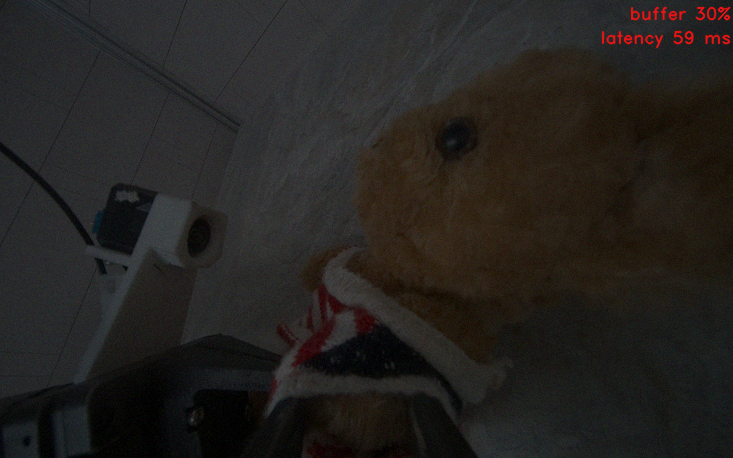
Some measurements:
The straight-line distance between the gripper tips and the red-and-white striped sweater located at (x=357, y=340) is 28 mm.
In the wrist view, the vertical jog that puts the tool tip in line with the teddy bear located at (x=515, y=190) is 67 mm up.
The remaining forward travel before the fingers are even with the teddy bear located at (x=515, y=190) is 13 mm.
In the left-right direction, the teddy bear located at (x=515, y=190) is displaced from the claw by 50 mm right.
